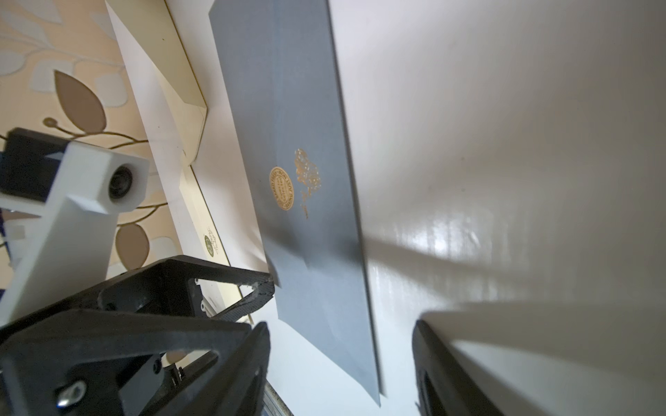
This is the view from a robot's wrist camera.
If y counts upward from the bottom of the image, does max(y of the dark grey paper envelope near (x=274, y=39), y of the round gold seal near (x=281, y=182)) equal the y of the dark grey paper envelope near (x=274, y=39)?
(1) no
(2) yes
2
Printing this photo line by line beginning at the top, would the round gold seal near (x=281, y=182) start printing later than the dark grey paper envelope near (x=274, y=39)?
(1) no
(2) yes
2
